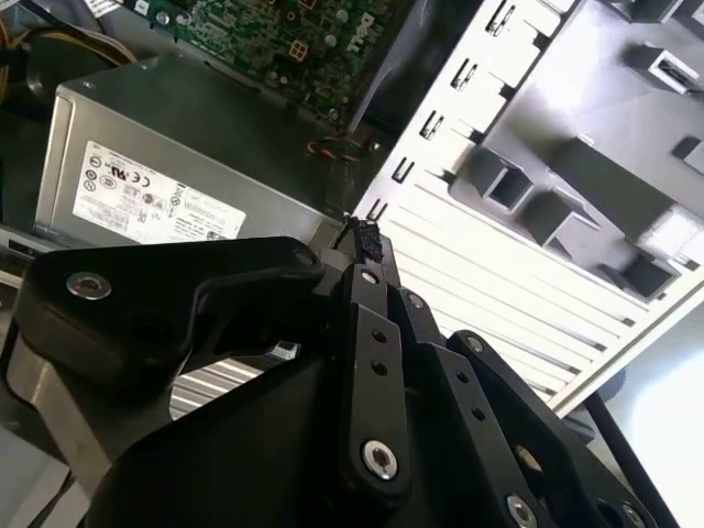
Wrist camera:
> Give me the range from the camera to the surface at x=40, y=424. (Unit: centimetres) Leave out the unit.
7.6
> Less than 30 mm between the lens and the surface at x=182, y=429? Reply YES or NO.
NO
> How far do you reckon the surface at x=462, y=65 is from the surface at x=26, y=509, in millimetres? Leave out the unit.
544
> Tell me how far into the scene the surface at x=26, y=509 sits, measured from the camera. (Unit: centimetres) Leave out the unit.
42.2
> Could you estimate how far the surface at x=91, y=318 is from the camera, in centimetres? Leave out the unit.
6.5
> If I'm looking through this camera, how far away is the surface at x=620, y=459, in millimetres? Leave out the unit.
1454
